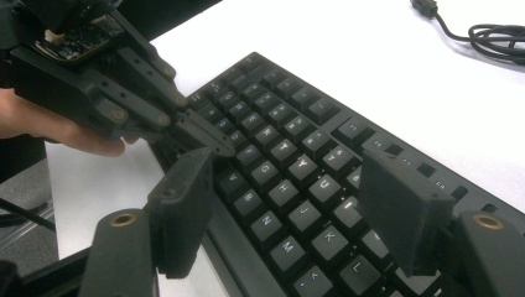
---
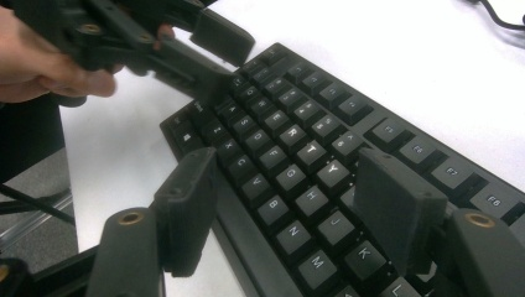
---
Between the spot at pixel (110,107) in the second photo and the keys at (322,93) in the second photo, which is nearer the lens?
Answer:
Looks like the keys at (322,93) in the second photo.
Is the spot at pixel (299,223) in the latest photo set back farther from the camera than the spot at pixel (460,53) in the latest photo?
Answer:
no
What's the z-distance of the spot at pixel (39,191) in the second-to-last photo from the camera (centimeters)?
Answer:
Its depth is about 121.3 cm.
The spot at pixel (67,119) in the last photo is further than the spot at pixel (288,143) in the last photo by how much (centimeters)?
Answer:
13.2 cm, approximately.
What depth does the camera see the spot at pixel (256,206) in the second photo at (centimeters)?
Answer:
About 15.5 cm from the camera.
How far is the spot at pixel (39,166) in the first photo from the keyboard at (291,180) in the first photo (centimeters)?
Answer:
Somewhere around 161.8 cm.
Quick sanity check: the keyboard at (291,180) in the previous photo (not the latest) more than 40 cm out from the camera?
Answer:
no
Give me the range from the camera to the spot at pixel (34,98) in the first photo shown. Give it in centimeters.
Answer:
The camera is 13.3 cm from the spot at pixel (34,98) in the first photo shown.
